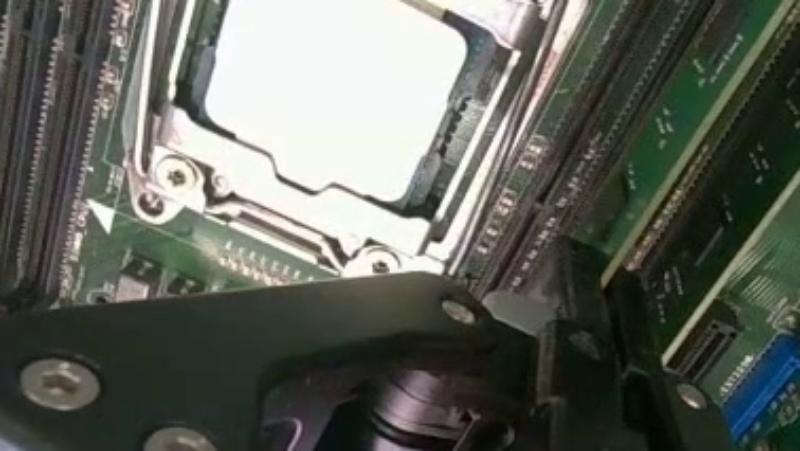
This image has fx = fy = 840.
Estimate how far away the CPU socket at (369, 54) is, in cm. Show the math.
Actual span ≈ 7.6 cm
Opposite edges: (157, 13), (547, 89)
Span in pixels = √((547 − 157)² + (89 − 13)²) = 397 px
Distance from the camera = focal length × actual span / span in pixels = 840 × 7.6 / 397 = 16.1 cm
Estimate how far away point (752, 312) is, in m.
0.19
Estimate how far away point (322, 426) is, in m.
0.10
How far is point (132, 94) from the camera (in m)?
0.17
